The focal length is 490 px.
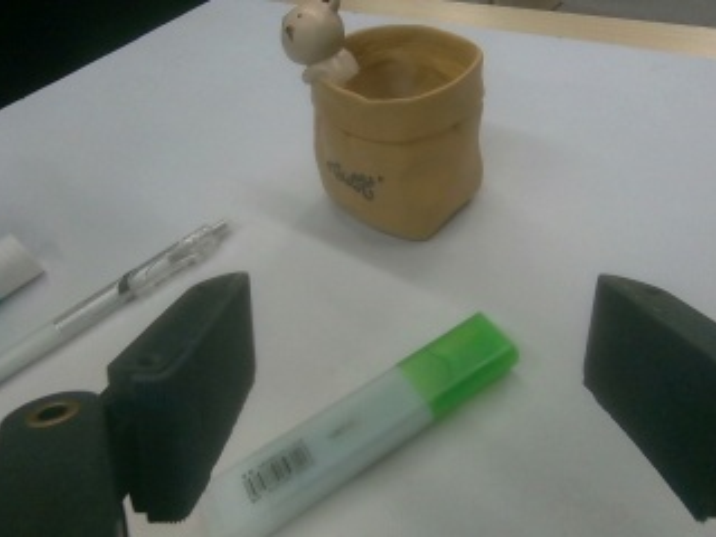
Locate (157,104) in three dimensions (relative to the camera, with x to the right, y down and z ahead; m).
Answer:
(-0.159, -0.131, 0.392)

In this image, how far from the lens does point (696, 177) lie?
0.785 ft

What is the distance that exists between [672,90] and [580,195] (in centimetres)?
12.1

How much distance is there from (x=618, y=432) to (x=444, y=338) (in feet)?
0.22

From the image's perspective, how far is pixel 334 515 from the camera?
161mm

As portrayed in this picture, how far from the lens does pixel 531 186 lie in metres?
0.26

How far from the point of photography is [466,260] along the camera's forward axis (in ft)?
0.74

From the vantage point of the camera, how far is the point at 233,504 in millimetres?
154

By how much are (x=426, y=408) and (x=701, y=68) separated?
0.991 feet

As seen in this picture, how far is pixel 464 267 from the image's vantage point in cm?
22.4

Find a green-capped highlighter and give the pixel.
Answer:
(372, 421)

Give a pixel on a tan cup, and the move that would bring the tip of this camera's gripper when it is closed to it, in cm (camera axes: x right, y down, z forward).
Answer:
[401, 128], offset (0.5, -6.4, 8.1)

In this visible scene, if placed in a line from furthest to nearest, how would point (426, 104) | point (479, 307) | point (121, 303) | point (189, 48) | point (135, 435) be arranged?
point (189, 48), point (121, 303), point (479, 307), point (426, 104), point (135, 435)

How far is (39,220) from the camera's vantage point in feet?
1.00

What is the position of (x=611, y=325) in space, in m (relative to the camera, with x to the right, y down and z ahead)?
(0.047, 0.011, 0.088)

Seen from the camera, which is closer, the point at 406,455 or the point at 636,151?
the point at 406,455

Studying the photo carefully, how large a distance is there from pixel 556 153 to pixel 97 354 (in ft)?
0.84

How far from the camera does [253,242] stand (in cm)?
26.0

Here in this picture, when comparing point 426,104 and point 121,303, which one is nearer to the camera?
point 426,104
